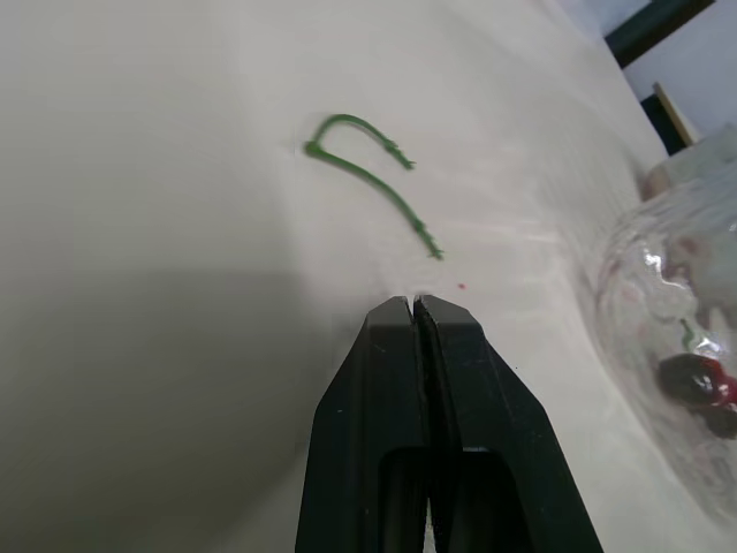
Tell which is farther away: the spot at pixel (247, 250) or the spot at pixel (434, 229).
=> spot at pixel (434, 229)
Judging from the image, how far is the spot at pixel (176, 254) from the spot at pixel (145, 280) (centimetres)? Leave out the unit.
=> 0.9
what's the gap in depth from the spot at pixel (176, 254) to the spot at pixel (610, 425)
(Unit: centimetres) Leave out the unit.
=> 8.6
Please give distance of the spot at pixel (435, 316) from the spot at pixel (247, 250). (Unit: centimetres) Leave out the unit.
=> 4.9
